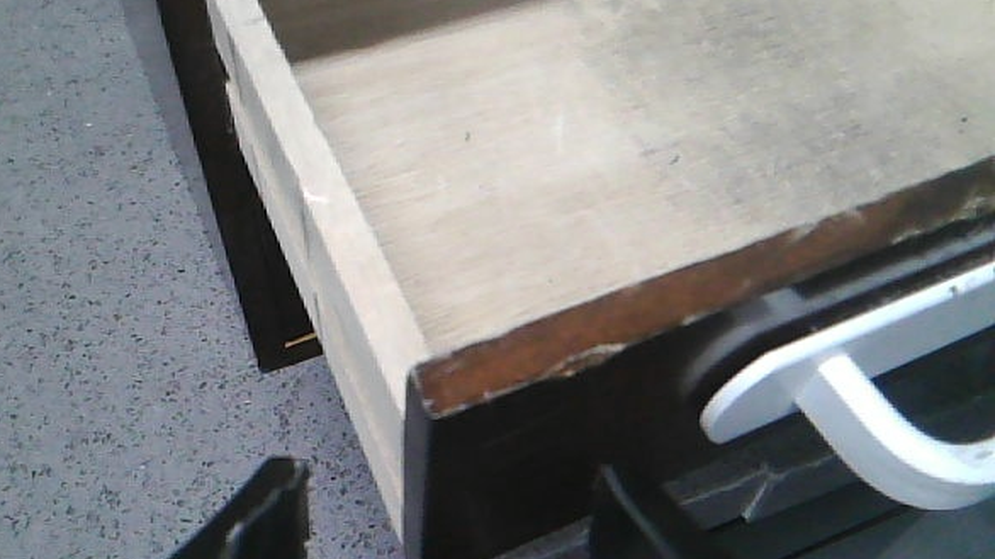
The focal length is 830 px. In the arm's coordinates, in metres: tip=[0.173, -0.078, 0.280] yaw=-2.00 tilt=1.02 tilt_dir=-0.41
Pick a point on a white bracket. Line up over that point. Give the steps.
White bracket: pixel (819, 374)
Where the gripper would land: below the image
Error right in the image ≈ 0.068 m
Error up in the image ≈ 0.037 m
Image right, in the arm's axes = (cos(yaw), sin(yaw)) = (cos(-2.00), sin(-2.00)) = (-0.416, -0.909)
Image up, in the arm's axes = (-sin(yaw), cos(yaw)) = (0.909, -0.416)
Move = error right * image right + error up * image up = 0.068 * (-0.416, -0.909) + 0.037 * (0.909, -0.416) = (0.005, -0.077) m
Target = tip + move = (0.173, -0.078) + (0.005, -0.077) = (0.178, -0.155) m
Length of the move = sqrt(0.005^2 + (-0.077)^2) = 0.077 m
Lined up before the move (within 0.02 m)? 0.077 >= 0.02, so no
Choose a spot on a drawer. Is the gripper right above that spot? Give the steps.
Drawer: pixel (544, 136)
Where the gripper would land: below the image
Error right in the image ≈ 0.027 m
Error up in the image ≈ 0.147 m
Image right, in the arm's axes = (cos(yaw), sin(yaw)) = (cos(-2.00), sin(-2.00)) = (-0.416, -0.909)
Image up, in the arm's axes = (-sin(yaw), cos(yaw)) = (0.909, -0.416)
Move = error right * image right + error up * image up = 0.027 * (-0.416, -0.909) + 0.147 * (0.909, -0.416) = (0.122, -0.086) m
Target = tip + move = (0.173, -0.078) + (0.122, -0.086) = (0.295, -0.164) m
Length of the move = sqrt(0.122^2 + (-0.086)^2) = 0.149 m
Lined up (within 0.02 m)? 0.149 >= 0.02, so no
